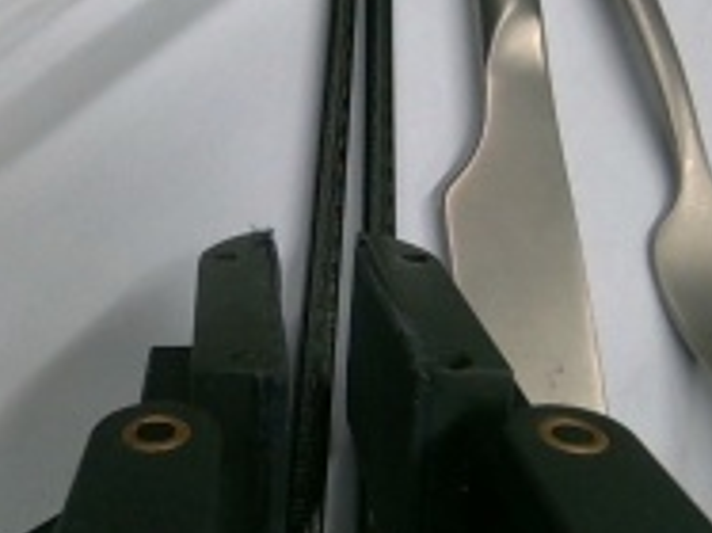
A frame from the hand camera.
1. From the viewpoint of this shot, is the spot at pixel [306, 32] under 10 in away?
Yes.
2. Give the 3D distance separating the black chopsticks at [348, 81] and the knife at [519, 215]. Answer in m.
Roughly 0.037 m.
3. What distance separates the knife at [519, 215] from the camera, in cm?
Roughly 13.8 cm.
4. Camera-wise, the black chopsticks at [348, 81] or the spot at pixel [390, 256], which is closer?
The spot at pixel [390, 256].
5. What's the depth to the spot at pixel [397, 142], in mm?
Roughly 142 mm.
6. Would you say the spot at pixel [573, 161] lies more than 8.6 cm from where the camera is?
Yes.
